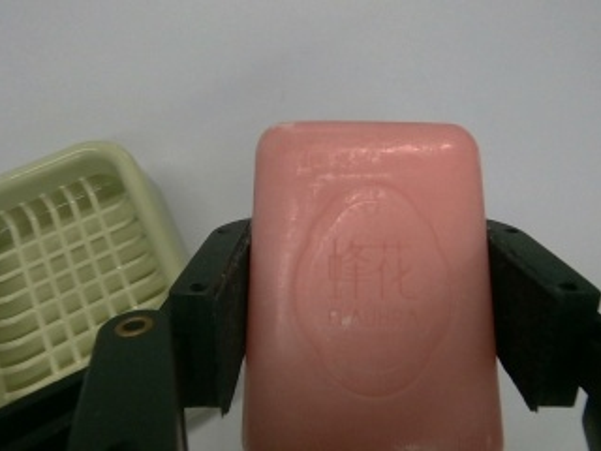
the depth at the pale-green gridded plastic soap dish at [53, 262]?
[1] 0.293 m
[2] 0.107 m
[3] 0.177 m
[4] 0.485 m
[3]

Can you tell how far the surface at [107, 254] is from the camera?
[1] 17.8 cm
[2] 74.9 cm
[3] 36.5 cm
[1]

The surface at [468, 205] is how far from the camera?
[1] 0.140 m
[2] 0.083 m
[2]

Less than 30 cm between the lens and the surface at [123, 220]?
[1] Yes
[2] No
[1]

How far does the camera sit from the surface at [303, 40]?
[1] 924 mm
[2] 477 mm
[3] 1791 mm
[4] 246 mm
[4]

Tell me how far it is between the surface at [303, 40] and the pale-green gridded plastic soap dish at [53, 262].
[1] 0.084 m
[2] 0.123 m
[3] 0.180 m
[3]

